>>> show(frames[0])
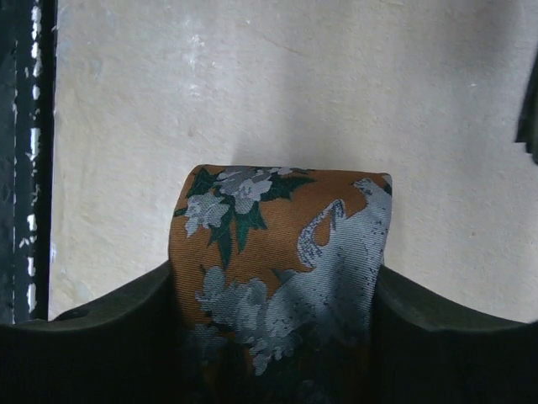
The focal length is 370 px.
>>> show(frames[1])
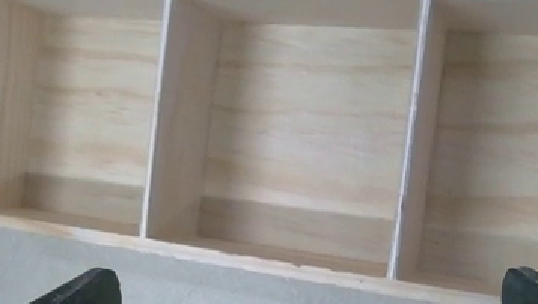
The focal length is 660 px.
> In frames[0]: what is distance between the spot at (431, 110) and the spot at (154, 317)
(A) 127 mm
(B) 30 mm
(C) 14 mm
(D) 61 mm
A
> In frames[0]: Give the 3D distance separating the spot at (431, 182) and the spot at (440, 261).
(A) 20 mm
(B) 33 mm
B
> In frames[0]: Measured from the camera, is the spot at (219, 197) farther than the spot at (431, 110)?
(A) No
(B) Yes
A
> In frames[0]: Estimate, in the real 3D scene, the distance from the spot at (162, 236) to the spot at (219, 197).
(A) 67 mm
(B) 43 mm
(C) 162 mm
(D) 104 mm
A
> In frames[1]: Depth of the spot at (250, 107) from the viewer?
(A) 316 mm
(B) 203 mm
A
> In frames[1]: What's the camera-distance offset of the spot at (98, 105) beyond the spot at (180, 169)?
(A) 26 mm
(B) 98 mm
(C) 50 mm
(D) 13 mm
C
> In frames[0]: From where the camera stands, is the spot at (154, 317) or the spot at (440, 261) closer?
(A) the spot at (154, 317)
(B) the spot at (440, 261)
A
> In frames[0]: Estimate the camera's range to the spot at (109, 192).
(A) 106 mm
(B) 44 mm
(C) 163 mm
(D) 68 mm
C
